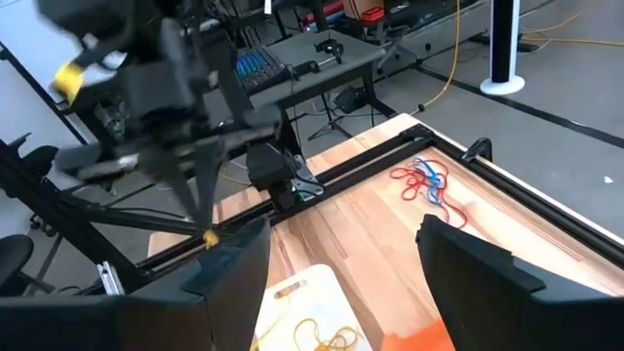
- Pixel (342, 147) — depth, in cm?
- About 86.3 cm.
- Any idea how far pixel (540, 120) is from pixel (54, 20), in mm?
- About 2501 mm.
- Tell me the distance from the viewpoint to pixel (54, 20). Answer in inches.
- About 8.3 in.
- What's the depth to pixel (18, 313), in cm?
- About 3.5 cm.
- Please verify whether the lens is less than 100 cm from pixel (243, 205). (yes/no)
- Yes.
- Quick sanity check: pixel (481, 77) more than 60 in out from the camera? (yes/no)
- Yes.
